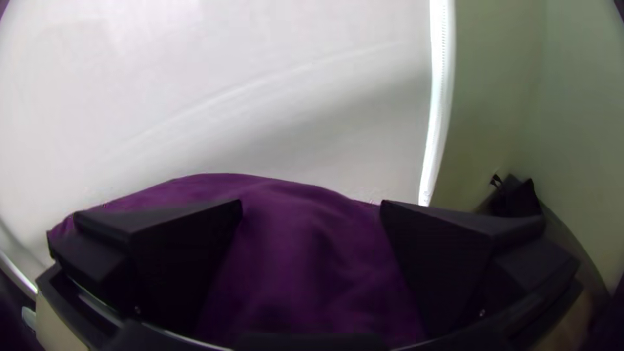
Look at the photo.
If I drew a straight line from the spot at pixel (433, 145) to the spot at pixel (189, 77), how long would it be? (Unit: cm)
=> Close to 51.0 cm.
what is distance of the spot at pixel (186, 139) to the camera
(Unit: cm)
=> Its depth is about 27.3 cm.
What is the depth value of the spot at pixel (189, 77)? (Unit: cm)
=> 23.4 cm.
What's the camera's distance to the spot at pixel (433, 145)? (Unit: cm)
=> I'd estimate 47.9 cm.
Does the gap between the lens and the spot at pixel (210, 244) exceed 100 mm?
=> no
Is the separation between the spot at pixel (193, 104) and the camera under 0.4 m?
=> yes
